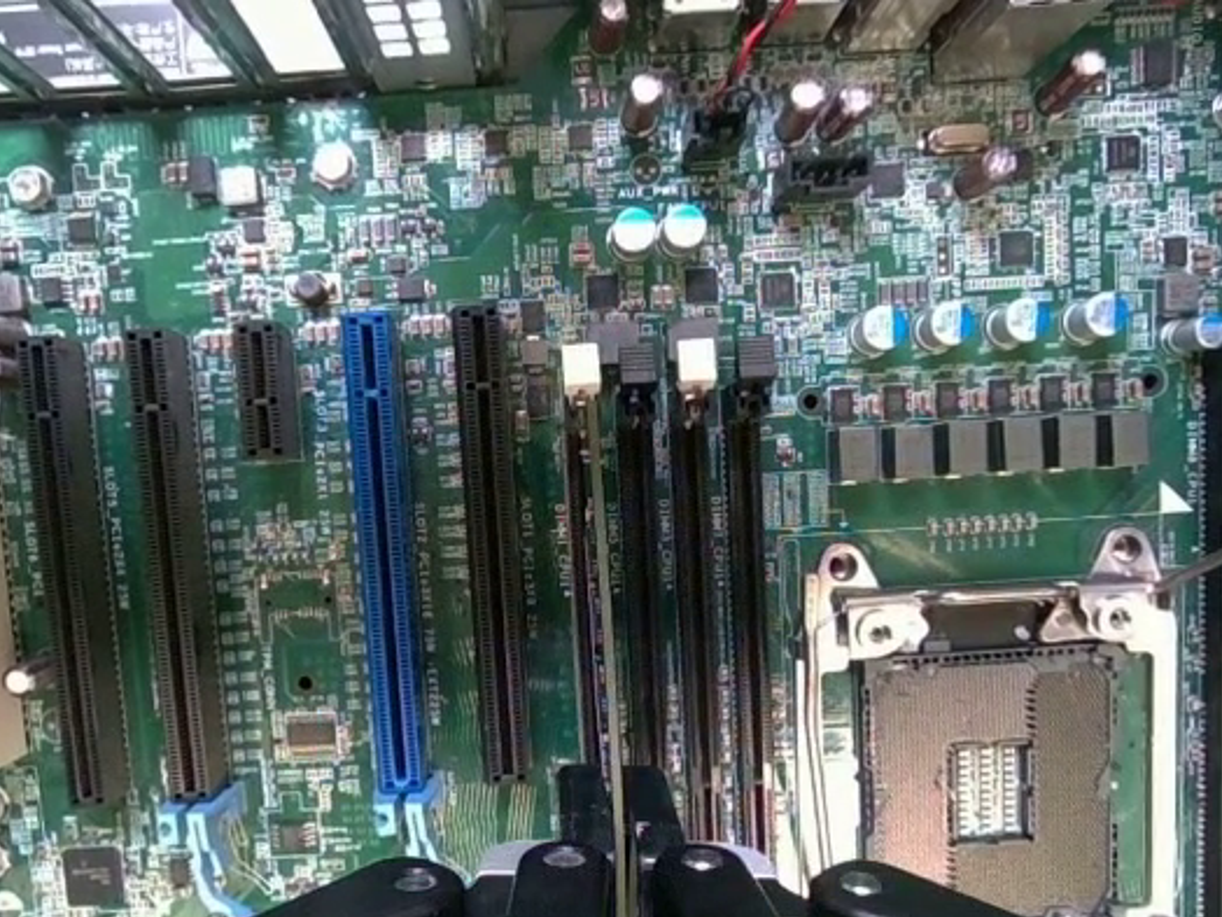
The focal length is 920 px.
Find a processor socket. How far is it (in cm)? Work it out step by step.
Location: (985, 747)
Edges: (798, 723), (1178, 730)
Size in pixels = sqrt((1178 - 798)^2 + (730 - 723)^2) = 380 px
Real size ≈ 7.7 cm
Distance from the camera = focal length * real size / size in pixels = 920 * 7.7 / 380 = 18.6 cm
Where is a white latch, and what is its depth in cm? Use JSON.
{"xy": [581, 367], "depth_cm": 15.9}
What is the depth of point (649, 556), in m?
0.178
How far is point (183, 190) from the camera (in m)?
0.175
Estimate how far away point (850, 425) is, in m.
0.177
